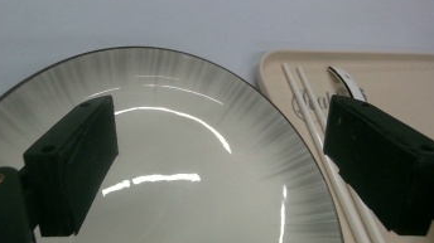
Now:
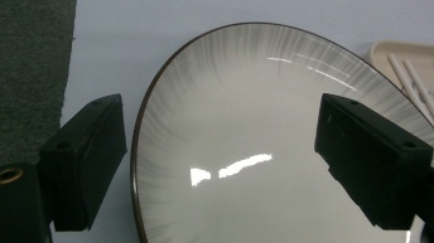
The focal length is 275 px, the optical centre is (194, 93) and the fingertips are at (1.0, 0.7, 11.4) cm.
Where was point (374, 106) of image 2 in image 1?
[255, 124]
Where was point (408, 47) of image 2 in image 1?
[299, 54]
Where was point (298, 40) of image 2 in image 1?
[172, 62]
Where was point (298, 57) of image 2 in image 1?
[174, 80]
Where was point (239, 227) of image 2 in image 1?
out of view
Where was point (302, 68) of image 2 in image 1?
[180, 91]
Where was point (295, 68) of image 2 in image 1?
[173, 92]
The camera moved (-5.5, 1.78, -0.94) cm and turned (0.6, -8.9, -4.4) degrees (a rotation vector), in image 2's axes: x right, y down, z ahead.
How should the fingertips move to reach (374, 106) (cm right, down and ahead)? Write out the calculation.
Same point in image 1: (255, 124)
Lens distortion: small
Corrected for the turn = (255, 124) rotated by (-0.6, 8.9, 4.4) degrees = (299, 135)
Disparity in x = 299 - 374 = -75 px
Pixels from centre = 299 - 194 = 105 px
Depth = (focal length × move right - pixels from centre × move ahead) / disparity = (275 × (-5.5) - 105 × (-0.94)) / (-75) = (-1512.5 - (-98.7)) / (-75) = -1413.8 / (-75) = 18.9 cm
Right of the camera = (x - centre x) × depth / focal length = (374 - 194) × 18.9 / 275 = 12.4 cm
Down from the camera = (y - centre y) × depth / focal length = (106 - 93) × 18.9 / 275 = 0.9 cm
Offset = (right, down, depth) - fingertips = (12.4, 0.9, 18.9) - (1.0, 0.7, 11.4) = (11.4, 0.2, 7.5) cm
If I closed now, would that point be between the fingertips? no
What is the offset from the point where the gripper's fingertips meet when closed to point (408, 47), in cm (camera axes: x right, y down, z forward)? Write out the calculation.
Same point in image 1: (299, 54)
Lens distortion: small
Corrected for the turn = (299, 54) rotated by (-0.6, 8.9, 4.4) degrees = (354, 65)
Disparity in x = 354 - 408 = -54 px
Pixels from centre = 354 - 194 = 160 px
Depth = (focal length × move right - pixels from centre × move ahead) / disparity = (275 × (-5.5) - 160 × (-0.94)) / (-54) = (-1512.5 - (-150.4)) / (-54) = -1362.1 / (-54) = 25.2 cm
Right of the camera ≈ 19.8 cm
Down from the camera ≈ -4.3 cm
Offset = (right, down, depth) - fingertips = (19.8, -4.3, 25.2) - (1.0, 0.7, 11.4) = (18.8, -5.0, 13.8) cm
If I closed now, would that point be between the fingertips? no
